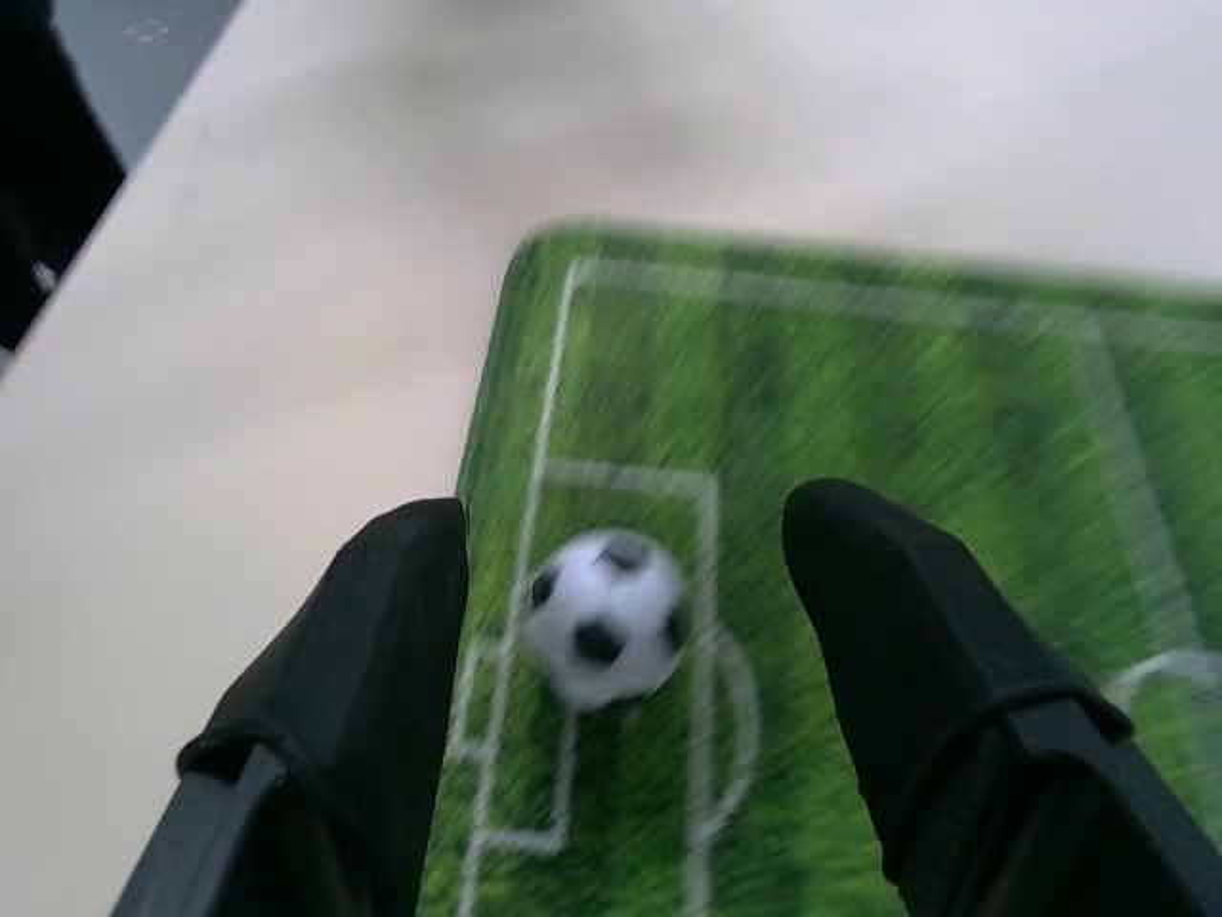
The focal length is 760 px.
Check whether the ball measures more than 3.1 cm from side to side. Reply YES or NO.
Answer:
NO
